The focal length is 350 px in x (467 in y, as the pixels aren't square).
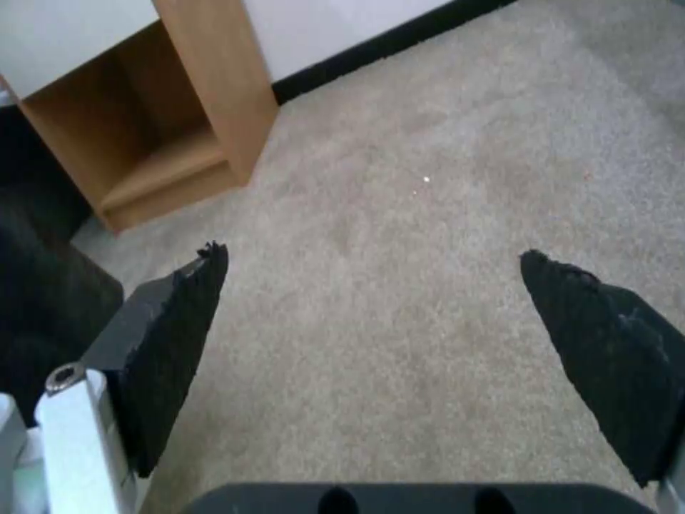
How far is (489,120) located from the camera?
1.863ft

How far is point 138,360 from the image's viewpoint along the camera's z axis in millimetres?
73

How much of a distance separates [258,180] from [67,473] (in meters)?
0.739

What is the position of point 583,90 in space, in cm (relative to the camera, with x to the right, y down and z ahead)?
(36.2, -19.1, 52.3)

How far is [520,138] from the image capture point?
1.680ft

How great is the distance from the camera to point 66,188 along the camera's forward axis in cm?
102.7

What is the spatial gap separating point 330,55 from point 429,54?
0.879 feet

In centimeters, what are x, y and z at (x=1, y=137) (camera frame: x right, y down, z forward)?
(-74.9, -20.0, 76.1)

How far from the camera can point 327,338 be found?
1.380ft

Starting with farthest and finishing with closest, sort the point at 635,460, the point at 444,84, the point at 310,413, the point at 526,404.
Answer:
the point at 444,84, the point at 310,413, the point at 526,404, the point at 635,460

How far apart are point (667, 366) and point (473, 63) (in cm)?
74.9

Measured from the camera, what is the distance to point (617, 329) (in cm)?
8.0

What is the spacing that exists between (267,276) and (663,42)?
2.145 ft

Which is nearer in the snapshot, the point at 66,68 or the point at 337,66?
the point at 66,68

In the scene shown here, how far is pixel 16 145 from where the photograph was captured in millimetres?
789

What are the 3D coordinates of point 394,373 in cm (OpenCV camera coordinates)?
(5.2, 8.8, 35.9)

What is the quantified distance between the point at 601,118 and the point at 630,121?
32mm

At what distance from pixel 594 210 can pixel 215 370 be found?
479 mm

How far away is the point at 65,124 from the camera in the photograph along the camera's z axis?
0.798 metres

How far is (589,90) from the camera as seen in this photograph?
0.519 meters

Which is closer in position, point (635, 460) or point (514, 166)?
point (635, 460)

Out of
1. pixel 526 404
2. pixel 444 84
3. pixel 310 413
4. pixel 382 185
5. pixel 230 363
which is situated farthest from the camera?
pixel 444 84

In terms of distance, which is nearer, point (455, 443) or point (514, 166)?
point (455, 443)
